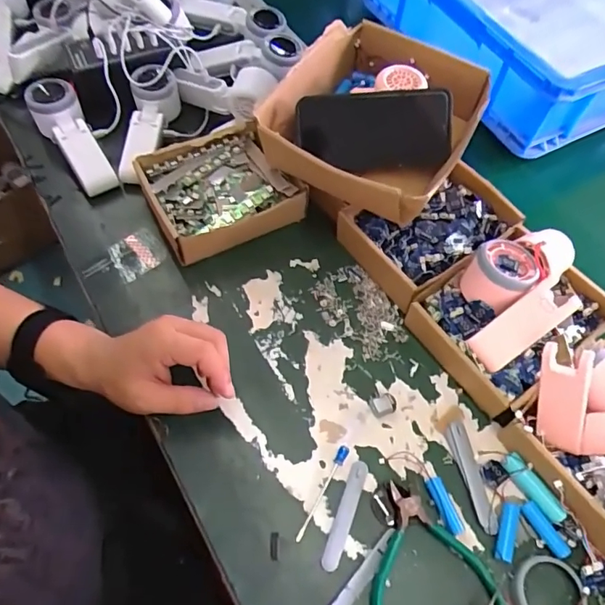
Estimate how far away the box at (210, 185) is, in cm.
58.6
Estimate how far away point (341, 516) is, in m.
0.441
